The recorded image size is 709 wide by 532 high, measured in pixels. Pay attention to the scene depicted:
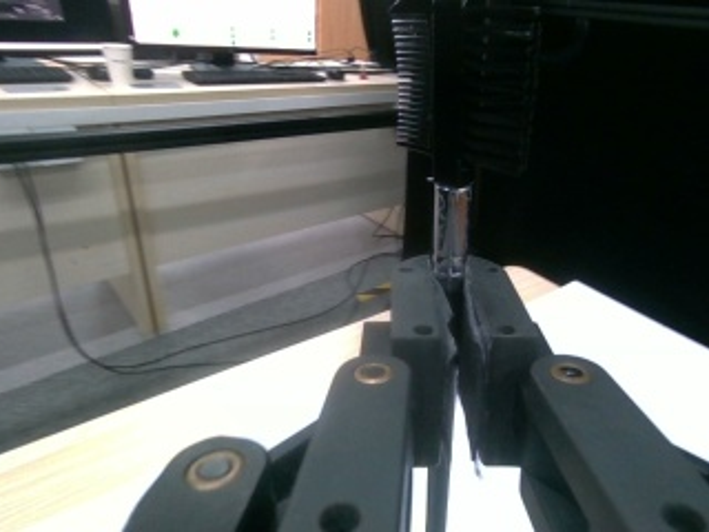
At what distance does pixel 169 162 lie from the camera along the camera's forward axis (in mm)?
1344

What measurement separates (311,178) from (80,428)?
51.43 inches

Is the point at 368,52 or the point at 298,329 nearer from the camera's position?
the point at 298,329

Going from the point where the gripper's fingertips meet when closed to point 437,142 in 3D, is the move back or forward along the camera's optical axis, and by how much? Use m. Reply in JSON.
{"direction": "back", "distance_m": 0.023}

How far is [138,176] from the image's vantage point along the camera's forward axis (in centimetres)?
130.7

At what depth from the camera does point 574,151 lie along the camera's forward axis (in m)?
1.153

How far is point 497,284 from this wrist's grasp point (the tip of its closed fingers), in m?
0.020

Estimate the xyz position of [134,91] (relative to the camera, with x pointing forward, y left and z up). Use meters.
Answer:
(1.211, 0.532, 0.423)

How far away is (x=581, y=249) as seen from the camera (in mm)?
1202

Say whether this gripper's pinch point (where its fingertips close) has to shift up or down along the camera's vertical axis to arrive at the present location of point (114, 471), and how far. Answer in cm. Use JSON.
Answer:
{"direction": "down", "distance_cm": 14.9}

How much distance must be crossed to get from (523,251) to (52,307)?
1.339 m

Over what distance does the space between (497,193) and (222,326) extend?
0.994 meters

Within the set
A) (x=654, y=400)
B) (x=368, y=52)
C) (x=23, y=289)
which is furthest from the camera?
(x=368, y=52)

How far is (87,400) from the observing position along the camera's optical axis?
4.398ft

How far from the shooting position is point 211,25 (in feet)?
5.058

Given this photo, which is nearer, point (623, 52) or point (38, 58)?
point (623, 52)

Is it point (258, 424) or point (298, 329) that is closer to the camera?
point (258, 424)

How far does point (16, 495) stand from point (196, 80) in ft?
4.004

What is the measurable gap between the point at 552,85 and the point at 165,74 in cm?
108.3

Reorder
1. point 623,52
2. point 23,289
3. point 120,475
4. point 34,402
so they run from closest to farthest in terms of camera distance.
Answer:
point 120,475 < point 623,52 < point 23,289 < point 34,402

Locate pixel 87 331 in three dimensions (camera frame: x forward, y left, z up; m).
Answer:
(1.469, 0.774, -0.191)

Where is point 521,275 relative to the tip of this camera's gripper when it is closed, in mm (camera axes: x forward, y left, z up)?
(567, -223, -8)

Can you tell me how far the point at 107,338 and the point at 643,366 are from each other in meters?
1.465

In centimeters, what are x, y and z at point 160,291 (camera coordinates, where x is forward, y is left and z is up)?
(150.0, 57.9, -7.7)

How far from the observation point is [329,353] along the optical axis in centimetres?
51.6

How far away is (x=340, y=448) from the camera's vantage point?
0.184 feet

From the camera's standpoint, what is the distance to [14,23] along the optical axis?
4.351 ft
